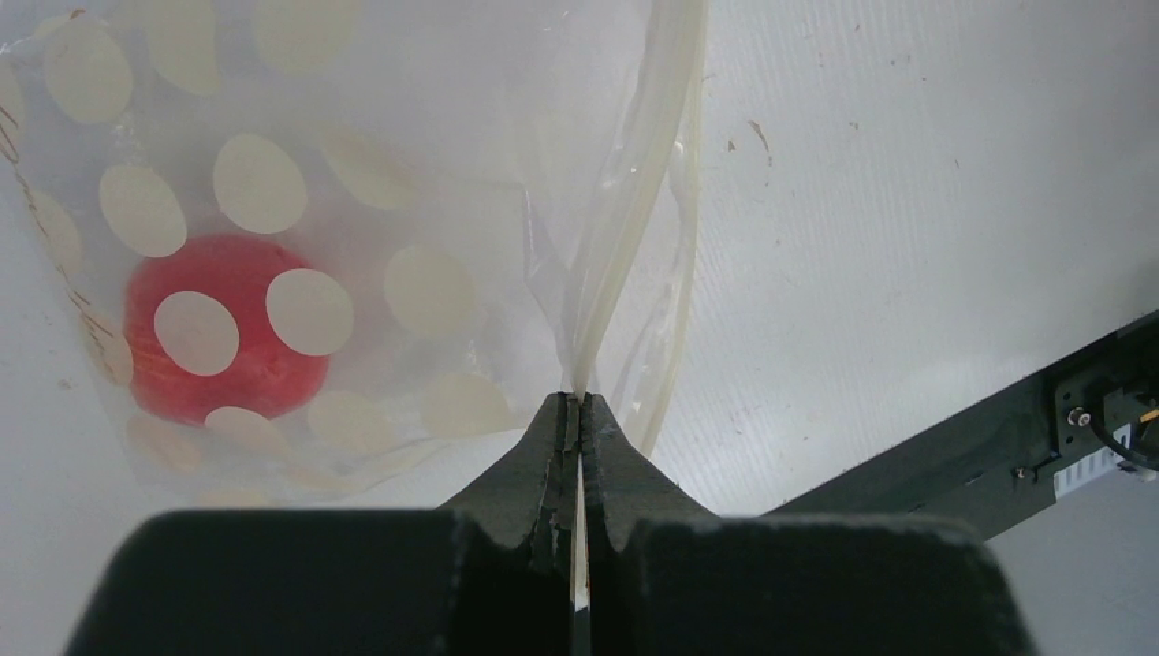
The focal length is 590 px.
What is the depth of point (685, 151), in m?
0.307
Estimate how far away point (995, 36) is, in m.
0.322
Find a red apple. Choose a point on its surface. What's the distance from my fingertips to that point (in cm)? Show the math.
Where the fingertips would meet: at (586, 409), depth ≈ 14.9 cm
Red apple: at (227, 265), depth ≈ 27.9 cm
Forward = object depth − fingertip depth = 27.9 − 14.9 = 13.0 cm
Right of the fingertips ≈ -17.3 cm
Down from the fingertips ≈ -5.2 cm
Distance = √(forward² + right² + down²) = √(13.0² + (-17.3)² + (-5.2)²) = 22.3 cm
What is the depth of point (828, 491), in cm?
39.9
